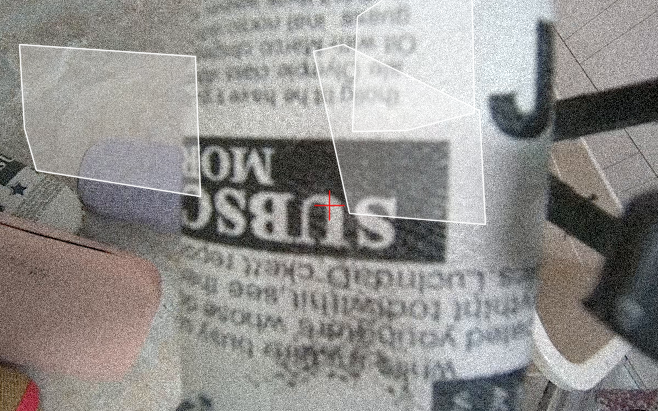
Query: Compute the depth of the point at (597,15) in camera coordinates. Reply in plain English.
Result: The distance between the camera and the point at (597,15) comes out to 45.9 cm.
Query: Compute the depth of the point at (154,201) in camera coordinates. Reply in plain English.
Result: The distance between the camera and the point at (154,201) comes out to 27.8 cm.
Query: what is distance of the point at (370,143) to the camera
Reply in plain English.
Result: Looking through the camera, the point at (370,143) is about 5.6 cm away.
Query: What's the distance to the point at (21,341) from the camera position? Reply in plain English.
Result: The distance between the camera and the point at (21,341) comes out to 20.7 cm.
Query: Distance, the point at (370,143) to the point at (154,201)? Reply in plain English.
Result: Straight-line distance, the point at (370,143) to the point at (154,201): 26.3 cm.
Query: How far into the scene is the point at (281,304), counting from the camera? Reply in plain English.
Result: From the viewpoint of this photo, the point at (281,304) is 6.0 cm away.
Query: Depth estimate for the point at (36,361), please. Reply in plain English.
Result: Seen from the camera, the point at (36,361) lies at a depth of 21.2 cm.
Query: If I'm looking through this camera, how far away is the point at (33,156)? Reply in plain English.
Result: The distance from the camera to the point at (33,156) is 26.8 cm.
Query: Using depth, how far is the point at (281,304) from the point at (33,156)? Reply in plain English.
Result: The 3D distance between the point at (281,304) and the point at (33,156) comes to 30.1 cm.
